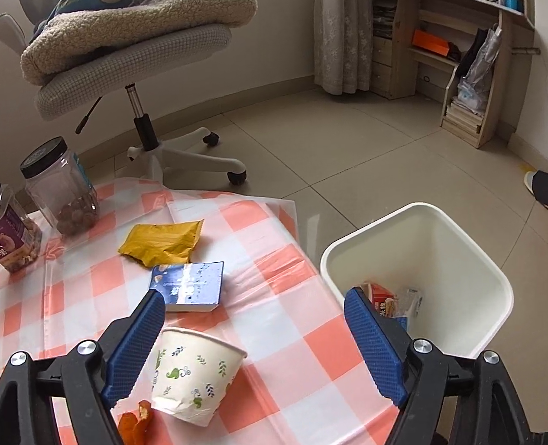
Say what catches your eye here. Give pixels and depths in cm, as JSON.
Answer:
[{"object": "white bin", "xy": [455, 249], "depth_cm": 33.4}, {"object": "grey office chair", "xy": [139, 45], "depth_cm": 38.4}, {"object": "blue box", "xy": [191, 285], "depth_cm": 27.6}, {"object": "yellow packet", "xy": [161, 242], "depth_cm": 32.7}, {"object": "leaf-printed paper cup", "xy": [196, 374], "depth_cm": 18.5}]

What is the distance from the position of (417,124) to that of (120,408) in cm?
143.5

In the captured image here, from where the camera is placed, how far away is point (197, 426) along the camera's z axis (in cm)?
18.9

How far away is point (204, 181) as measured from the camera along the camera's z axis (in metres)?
0.870

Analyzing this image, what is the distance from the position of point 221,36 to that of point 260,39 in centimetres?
85.0

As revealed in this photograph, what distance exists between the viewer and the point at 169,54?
418 mm

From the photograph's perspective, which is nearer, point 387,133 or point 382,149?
point 382,149

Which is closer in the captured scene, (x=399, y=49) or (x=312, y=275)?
(x=312, y=275)

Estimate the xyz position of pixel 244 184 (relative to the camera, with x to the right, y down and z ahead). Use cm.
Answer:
(-9.3, -12.4, 85.3)

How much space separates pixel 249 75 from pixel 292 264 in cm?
125.1

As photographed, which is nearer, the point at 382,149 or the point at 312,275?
the point at 312,275

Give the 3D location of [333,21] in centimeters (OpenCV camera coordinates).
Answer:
(30.3, -95.1, 98.1)

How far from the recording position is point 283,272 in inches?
12.15

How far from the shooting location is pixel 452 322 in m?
0.363

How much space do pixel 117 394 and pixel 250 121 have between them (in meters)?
1.248

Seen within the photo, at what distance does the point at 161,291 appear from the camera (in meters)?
0.275

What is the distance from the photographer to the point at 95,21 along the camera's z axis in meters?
0.303

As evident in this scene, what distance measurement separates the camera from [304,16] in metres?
1.140
